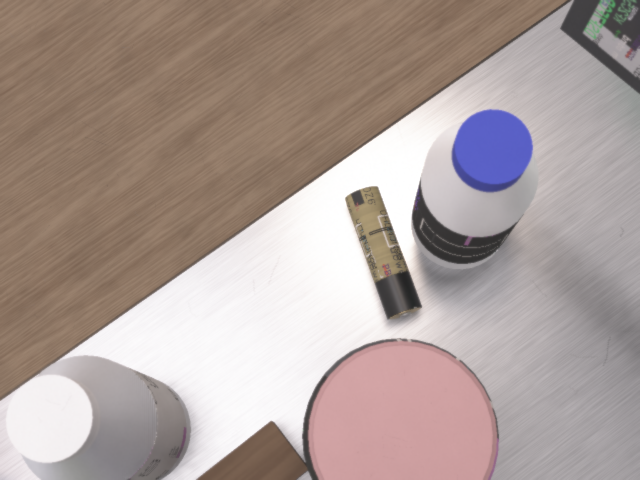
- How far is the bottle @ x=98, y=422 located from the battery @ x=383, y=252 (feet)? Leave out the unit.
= 0.6
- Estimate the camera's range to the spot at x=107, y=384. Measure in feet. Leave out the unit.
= 1.3
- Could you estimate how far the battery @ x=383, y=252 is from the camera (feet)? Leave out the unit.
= 1.7
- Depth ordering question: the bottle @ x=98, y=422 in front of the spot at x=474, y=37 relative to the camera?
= yes
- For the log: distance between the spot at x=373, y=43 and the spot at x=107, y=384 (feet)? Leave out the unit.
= 3.5
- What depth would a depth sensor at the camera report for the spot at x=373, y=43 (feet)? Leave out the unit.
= 4.6
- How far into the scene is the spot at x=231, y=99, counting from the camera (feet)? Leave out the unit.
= 4.6
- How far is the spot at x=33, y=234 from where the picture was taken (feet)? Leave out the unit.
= 4.5
